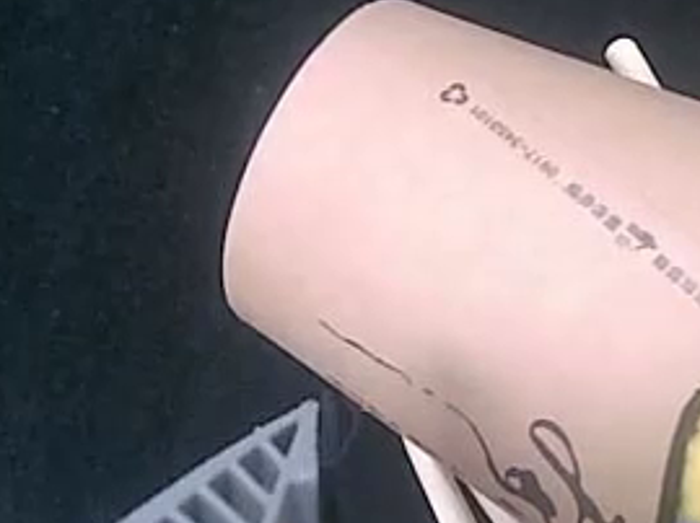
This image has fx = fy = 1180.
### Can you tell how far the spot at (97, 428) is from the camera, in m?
0.193

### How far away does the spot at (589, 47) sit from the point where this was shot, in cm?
19.8

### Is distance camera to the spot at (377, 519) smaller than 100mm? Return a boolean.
false

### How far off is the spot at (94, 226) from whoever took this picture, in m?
0.197

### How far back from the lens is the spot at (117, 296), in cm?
19.6

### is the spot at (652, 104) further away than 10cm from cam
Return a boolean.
true

